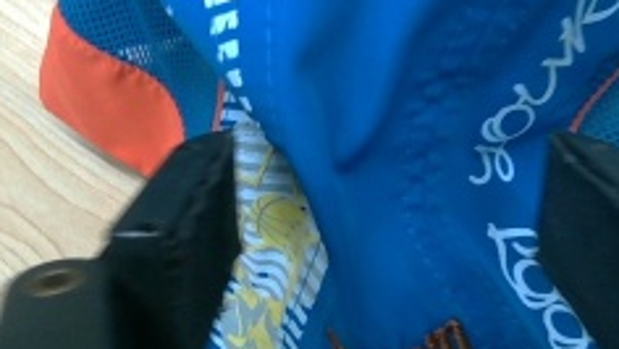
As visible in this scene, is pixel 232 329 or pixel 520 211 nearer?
pixel 520 211

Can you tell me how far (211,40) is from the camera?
0.08 m

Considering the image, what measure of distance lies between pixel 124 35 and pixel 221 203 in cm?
7.9

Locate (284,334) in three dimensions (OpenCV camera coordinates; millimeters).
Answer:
(-5, 34, 124)

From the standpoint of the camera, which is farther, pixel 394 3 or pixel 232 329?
pixel 232 329

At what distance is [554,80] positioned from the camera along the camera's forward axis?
102 mm

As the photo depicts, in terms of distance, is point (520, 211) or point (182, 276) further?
point (520, 211)

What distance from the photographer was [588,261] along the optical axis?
80mm

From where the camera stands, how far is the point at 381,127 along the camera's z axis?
0.302 feet

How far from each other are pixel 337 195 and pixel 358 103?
0.048ft

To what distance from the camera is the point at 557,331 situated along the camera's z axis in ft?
0.34

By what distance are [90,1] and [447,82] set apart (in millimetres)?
95

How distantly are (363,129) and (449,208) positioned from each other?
2.9 centimetres

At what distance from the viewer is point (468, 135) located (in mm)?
105

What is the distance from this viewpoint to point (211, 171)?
0.09 m

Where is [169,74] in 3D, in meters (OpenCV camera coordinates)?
(-0.036, -0.026, 0.149)

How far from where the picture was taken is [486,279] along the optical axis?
102mm
